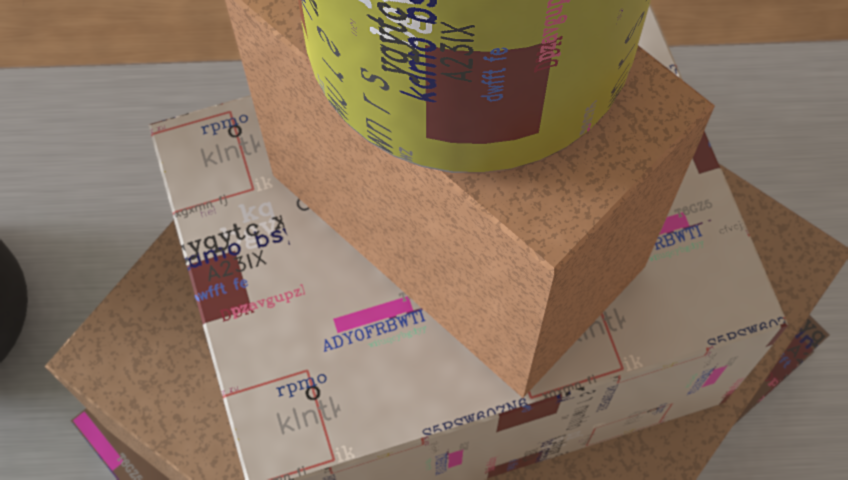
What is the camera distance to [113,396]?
1.445 feet

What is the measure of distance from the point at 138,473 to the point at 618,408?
0.217 meters

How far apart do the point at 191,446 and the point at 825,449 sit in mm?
264

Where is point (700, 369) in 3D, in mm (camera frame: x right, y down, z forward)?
(75, 35, 377)

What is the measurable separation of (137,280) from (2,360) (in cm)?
14.4

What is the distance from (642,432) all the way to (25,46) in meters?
1.083

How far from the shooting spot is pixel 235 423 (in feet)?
1.151

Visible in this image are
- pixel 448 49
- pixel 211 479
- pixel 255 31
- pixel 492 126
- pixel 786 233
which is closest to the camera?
pixel 448 49

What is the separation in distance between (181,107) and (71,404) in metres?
0.139

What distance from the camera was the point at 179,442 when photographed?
0.435 m

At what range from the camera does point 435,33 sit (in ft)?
0.702

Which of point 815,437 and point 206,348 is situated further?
point 815,437

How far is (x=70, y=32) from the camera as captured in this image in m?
1.385

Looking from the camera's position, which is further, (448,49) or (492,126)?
(492,126)

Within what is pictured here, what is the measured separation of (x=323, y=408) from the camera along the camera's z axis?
35.2cm

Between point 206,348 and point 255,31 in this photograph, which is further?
point 206,348

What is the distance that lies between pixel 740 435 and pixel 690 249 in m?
0.212

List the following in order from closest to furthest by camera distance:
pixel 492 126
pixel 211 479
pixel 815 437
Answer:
pixel 492 126 → pixel 211 479 → pixel 815 437

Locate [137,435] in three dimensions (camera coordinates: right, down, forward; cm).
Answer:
(-9.0, 6.2, 43.6)

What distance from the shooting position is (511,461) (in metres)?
0.416

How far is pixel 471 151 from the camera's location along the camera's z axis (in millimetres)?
254

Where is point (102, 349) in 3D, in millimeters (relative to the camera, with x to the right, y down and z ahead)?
(-104, 35, 446)

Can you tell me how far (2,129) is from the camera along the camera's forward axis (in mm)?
606
